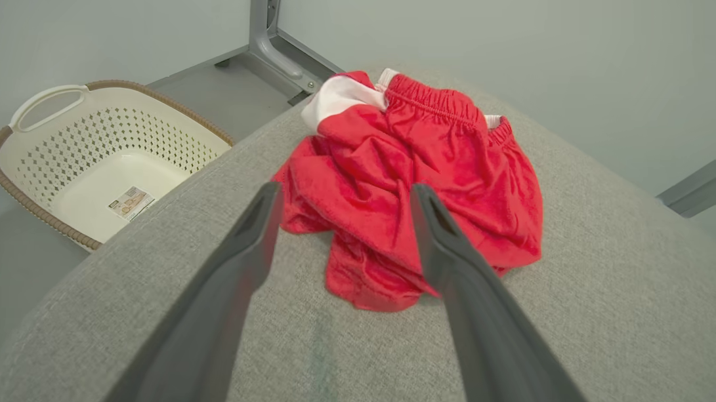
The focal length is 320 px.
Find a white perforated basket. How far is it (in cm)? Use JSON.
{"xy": [90, 162], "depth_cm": 55.6}
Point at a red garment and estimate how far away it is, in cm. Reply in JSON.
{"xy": [417, 138], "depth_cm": 20.8}
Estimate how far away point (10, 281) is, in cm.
44.3
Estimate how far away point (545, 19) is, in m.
0.542
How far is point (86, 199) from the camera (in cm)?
53.3
